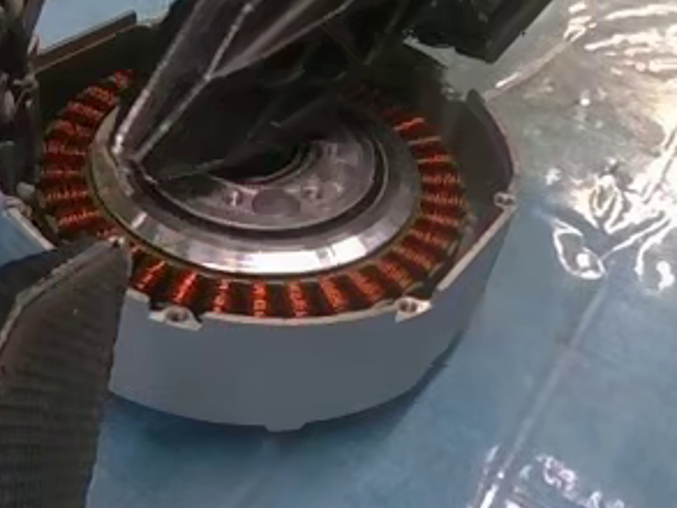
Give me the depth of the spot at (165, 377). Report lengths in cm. Depth: 13.6 centimeters.
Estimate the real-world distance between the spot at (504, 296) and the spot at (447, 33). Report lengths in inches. I get 2.1 inches.
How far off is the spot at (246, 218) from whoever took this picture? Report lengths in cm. I'd estimate 14.9 centimeters.
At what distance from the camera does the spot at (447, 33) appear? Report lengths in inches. Roughly 6.9 inches from the viewpoint.
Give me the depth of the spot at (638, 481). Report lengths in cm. It's roughly 15.8 centimeters from the lens.
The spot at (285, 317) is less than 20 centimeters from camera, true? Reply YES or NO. YES
